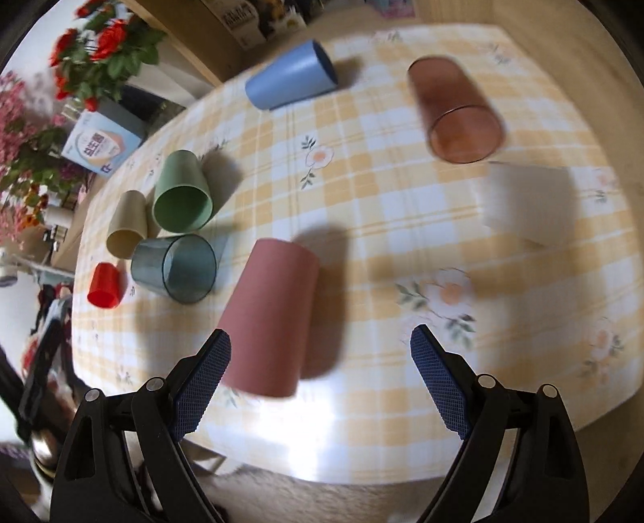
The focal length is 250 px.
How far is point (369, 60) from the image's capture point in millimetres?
260

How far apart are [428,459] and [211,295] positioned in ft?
0.85

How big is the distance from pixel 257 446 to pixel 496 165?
1.020 feet

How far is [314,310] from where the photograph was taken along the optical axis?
0.20 m

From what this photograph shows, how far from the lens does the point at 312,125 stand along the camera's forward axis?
0.26 meters

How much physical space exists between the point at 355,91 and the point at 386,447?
0.36 meters

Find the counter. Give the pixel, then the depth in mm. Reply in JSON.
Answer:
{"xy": [363, 193], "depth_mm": 213}

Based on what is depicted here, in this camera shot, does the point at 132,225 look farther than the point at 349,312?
Yes

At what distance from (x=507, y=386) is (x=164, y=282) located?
0.30m

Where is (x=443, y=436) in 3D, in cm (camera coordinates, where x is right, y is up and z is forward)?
(9.4, -13.2, 14.0)

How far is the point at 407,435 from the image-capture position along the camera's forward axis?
0.491 feet

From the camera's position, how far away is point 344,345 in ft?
0.61

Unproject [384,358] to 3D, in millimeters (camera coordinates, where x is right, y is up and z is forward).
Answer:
(47, -72, 174)

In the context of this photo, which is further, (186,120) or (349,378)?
(186,120)

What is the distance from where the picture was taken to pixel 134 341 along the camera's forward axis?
0.948 feet

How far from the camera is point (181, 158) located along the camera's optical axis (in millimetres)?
257

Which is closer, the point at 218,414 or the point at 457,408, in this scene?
the point at 457,408

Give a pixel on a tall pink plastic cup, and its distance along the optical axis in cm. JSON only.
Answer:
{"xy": [268, 318], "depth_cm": 15.5}

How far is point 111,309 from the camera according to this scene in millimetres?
339
